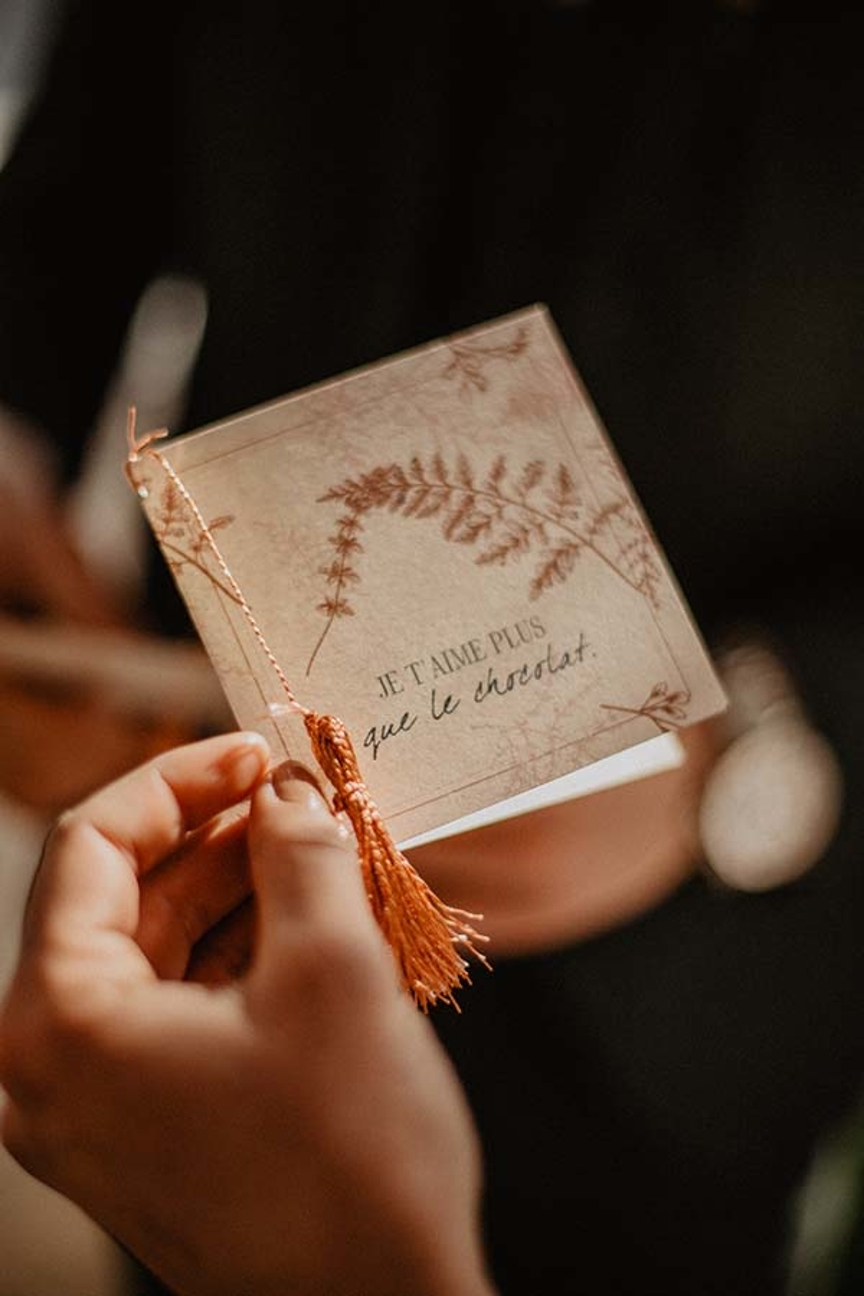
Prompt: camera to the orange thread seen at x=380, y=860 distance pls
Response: Approx. 23.1 centimetres

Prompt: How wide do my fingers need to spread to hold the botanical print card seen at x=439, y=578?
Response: Approx. 8.8 centimetres

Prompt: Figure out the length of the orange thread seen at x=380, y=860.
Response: Approx. 12.1 centimetres

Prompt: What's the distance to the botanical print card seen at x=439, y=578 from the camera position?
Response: Approx. 24.7 centimetres

